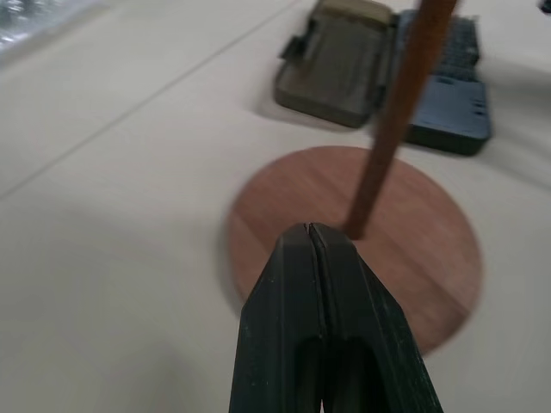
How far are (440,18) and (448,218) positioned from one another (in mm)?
133

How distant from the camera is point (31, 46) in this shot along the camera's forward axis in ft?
1.04

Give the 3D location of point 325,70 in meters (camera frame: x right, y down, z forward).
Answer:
(0.043, -0.121, 0.298)

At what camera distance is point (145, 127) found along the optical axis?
0.848 ft

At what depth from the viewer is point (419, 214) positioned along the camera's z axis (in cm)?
20.4

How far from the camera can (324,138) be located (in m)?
0.26

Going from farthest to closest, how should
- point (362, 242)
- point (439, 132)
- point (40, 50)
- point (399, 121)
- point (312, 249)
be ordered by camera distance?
point (40, 50) → point (439, 132) → point (362, 242) → point (399, 121) → point (312, 249)

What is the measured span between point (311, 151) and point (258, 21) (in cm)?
21.2

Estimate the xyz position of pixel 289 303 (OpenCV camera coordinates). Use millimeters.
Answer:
(3, 18, 62)

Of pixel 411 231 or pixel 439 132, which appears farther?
pixel 439 132

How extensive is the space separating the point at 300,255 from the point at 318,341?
0.062 feet

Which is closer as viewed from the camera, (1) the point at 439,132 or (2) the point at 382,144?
(2) the point at 382,144

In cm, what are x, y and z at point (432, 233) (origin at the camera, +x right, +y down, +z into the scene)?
(9.1, 1.5, 19.6)

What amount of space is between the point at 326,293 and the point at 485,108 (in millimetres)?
268

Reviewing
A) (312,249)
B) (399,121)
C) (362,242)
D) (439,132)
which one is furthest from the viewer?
(439,132)

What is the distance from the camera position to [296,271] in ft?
0.23

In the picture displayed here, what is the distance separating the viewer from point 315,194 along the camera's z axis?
21.1 centimetres

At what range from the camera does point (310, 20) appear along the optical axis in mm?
351

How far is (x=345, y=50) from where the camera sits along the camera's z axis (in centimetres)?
31.9

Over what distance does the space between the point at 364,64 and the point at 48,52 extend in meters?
0.30

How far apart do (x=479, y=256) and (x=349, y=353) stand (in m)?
0.17

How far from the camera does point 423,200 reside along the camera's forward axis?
210 mm
